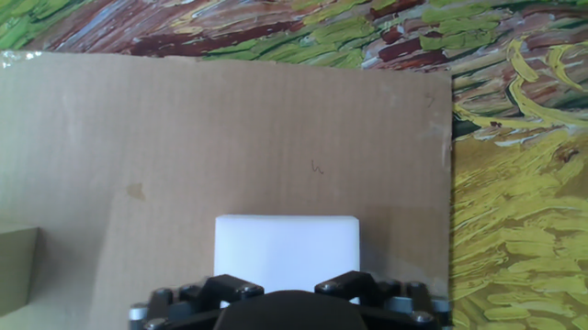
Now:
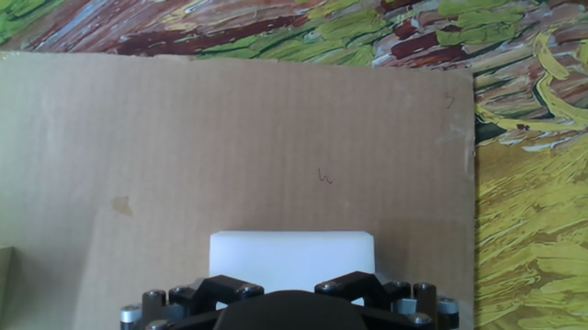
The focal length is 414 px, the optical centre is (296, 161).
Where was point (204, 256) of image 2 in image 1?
[210, 237]
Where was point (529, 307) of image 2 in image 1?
[498, 284]
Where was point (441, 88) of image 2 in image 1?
[423, 89]
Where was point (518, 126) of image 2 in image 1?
[492, 124]
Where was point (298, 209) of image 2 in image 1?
[293, 196]
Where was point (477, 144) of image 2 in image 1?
[454, 139]
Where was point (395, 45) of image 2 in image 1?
[382, 49]
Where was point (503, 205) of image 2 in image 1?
[476, 194]
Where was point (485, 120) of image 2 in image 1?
[462, 118]
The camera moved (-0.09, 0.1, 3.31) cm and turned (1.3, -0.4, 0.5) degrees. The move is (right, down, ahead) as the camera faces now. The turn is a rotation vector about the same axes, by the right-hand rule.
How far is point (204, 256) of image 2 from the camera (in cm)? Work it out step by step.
In image 1: (210, 237)
Lens distortion: small
Without the rotation = (210, 237) rotated by (-1.3, 0.4, -0.5) degrees = (213, 247)
Parallax in x = 213 - 204 = 9 px, too small to triangulate
Estimated depth ≈ 27.8 cm
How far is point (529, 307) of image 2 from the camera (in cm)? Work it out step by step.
In image 1: (498, 284)
Lens distortion: small
Without the rotation = (498, 284) rotated by (-1.3, 0.4, -0.5) degrees = (504, 293)
Parallax in x = 504 - 529 = -25 px
Pixels from centre = 504 - 296 = 208 px
Depth = (focal length · move right - pixels from centre · move ahead) / parallax = (414 · (-0.09) - 208 · 3.31) / (-25) = (-37.26 - 688.48) / (-25) = -725.74 / (-25) = 29.0 cm
